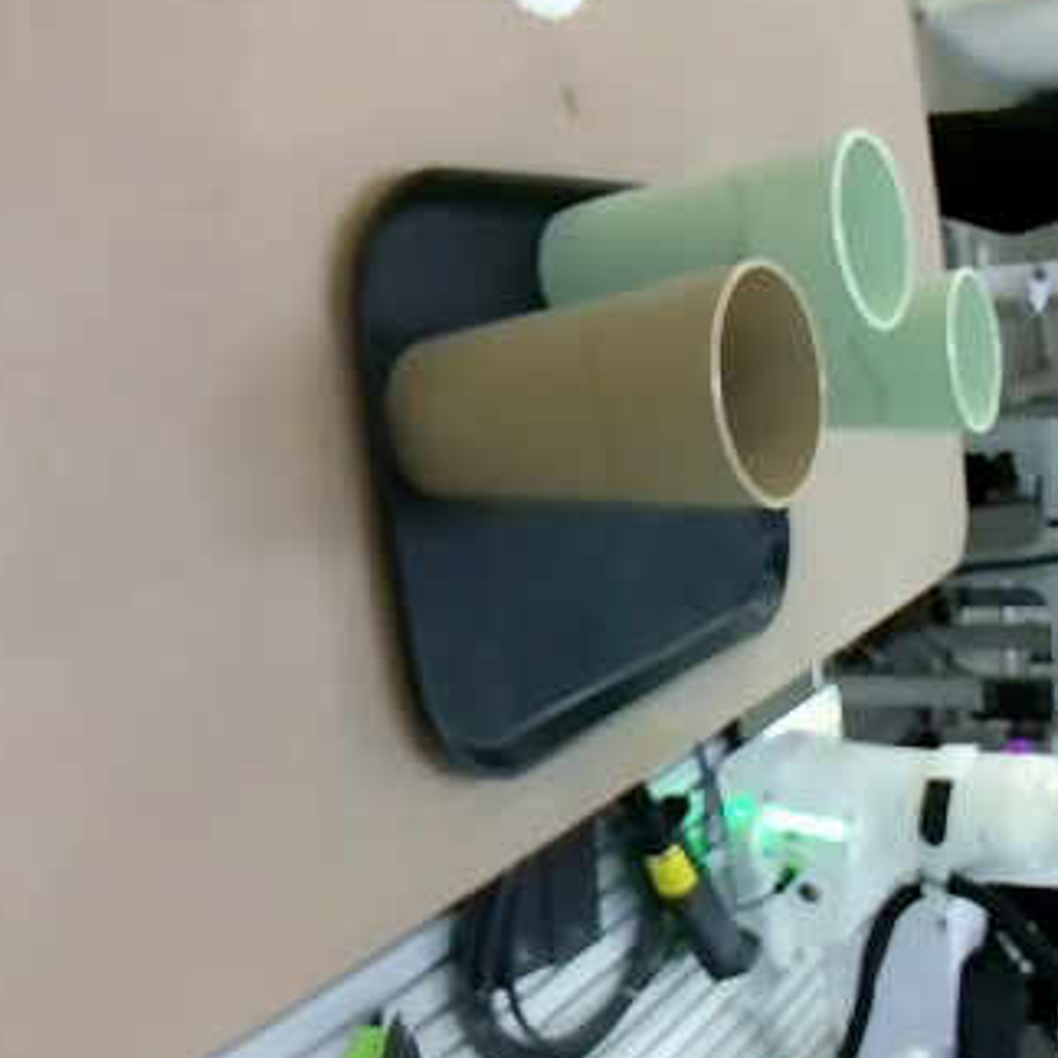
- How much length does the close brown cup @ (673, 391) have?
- 0.168 meters
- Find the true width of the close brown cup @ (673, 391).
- 0.071 meters
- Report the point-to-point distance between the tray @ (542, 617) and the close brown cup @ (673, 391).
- 0.199 meters
